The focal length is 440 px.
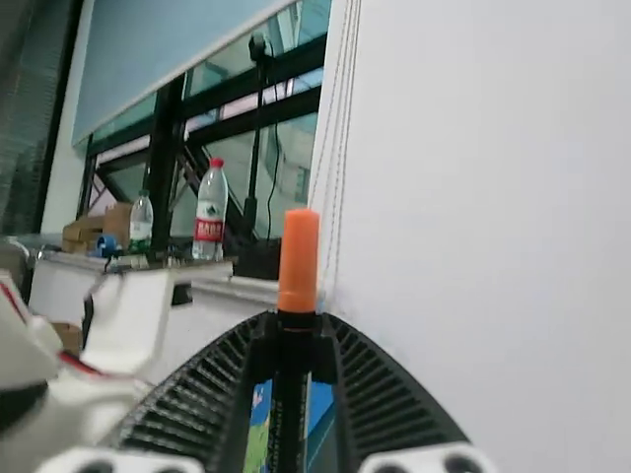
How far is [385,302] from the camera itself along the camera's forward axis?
564 mm

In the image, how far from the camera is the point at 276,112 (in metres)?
1.09

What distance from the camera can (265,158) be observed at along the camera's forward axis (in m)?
1.12

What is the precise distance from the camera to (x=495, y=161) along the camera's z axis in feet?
1.62

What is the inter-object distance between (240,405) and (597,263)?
0.41 meters

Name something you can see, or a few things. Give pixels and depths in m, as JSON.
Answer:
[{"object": "cap", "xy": [298, 258], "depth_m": 0.131}]

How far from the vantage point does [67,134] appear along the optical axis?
2.15 meters

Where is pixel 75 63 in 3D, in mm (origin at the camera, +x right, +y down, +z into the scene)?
(-1198, -833, 2138)

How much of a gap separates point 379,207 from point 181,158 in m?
1.03

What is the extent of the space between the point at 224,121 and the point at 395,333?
0.94 metres

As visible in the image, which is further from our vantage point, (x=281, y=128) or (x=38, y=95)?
(x=38, y=95)

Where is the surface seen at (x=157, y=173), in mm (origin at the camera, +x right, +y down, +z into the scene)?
(-552, -207, 1465)

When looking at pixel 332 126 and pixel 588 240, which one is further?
pixel 332 126

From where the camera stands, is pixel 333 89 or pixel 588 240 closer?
pixel 588 240

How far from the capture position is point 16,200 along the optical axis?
6.789ft

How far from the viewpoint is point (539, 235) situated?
1.465 ft

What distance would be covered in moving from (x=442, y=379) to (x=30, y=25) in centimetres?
252.4

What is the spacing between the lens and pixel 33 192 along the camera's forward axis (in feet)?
6.85
